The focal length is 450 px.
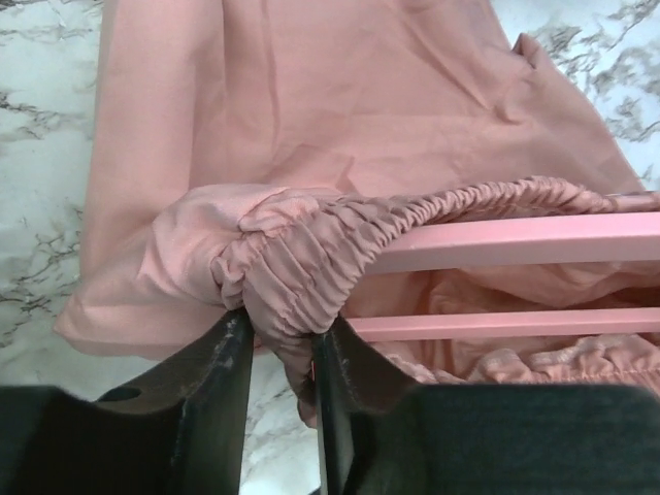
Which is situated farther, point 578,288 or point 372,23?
point 372,23

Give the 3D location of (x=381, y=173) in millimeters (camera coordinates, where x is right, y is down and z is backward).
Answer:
(32, -47, -289)

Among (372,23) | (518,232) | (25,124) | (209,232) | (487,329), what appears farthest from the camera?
(372,23)

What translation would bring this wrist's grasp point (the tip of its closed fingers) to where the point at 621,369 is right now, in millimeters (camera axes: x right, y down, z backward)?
(124, 25, -22)

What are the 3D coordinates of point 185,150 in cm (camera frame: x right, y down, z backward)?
(-6.8, -4.6, -20.7)

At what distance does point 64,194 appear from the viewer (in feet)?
0.811

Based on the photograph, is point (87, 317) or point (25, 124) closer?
point (87, 317)

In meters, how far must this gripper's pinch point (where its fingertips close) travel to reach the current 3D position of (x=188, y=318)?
0.034

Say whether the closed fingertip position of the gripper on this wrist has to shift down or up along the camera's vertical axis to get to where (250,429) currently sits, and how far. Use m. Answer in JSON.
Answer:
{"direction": "down", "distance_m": 0.092}

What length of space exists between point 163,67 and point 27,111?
0.360 ft

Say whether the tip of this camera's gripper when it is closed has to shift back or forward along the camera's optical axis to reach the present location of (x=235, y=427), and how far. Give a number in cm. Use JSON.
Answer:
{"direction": "back", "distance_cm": 4.3}

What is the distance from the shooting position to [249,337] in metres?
0.127

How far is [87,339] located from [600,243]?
16.6 centimetres

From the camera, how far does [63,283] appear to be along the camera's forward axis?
24.3 cm

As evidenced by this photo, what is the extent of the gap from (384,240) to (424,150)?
0.199m

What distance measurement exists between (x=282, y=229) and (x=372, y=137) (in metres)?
0.180

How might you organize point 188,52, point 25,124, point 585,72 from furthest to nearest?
point 585,72
point 25,124
point 188,52

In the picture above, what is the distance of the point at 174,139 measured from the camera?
0.658ft

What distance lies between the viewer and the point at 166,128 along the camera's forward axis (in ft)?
0.648

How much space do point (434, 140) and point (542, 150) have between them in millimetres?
83

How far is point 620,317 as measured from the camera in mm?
174

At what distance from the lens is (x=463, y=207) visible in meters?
0.126

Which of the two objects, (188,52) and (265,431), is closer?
(188,52)

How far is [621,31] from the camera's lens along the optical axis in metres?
0.433

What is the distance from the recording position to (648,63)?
0.443 m

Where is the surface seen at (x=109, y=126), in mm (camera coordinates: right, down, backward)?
(-96, -53, -189)

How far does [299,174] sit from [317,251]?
0.543ft
